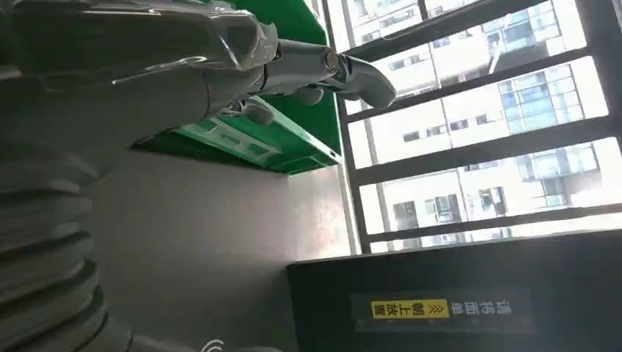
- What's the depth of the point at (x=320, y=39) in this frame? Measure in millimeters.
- The point at (x=320, y=39) sits about 568mm away.
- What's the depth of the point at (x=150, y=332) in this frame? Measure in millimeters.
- The point at (x=150, y=332) sits about 233mm away.
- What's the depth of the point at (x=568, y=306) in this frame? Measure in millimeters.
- The point at (x=568, y=306) sits about 302mm away.
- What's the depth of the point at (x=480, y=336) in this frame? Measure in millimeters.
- The point at (x=480, y=336) sits about 329mm away.
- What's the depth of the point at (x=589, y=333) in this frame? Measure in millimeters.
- The point at (x=589, y=333) sits about 294mm away.
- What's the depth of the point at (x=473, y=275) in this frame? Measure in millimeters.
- The point at (x=473, y=275) sits about 340mm away.
